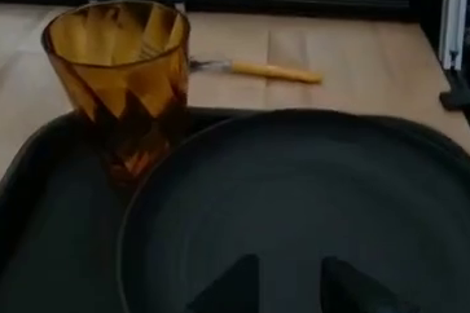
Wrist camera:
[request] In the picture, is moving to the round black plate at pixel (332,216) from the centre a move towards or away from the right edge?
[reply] Towards
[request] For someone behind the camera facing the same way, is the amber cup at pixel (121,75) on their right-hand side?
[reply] No
